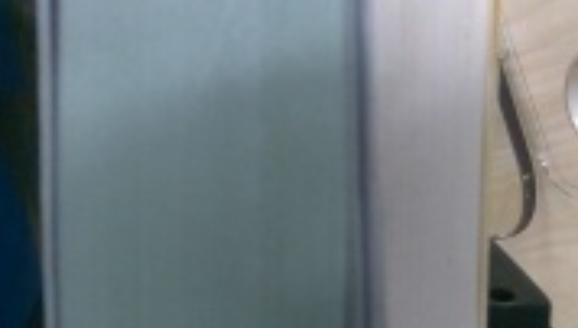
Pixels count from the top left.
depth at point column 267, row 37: 2 in.
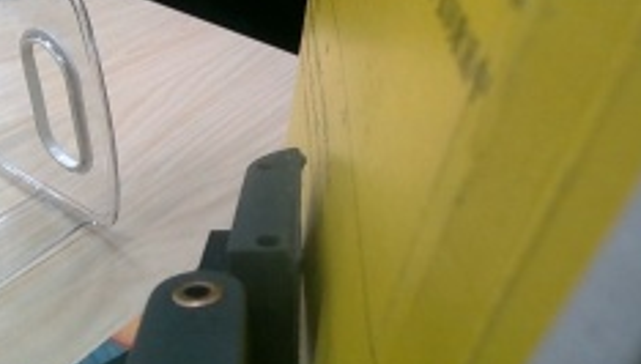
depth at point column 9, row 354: 11 in.
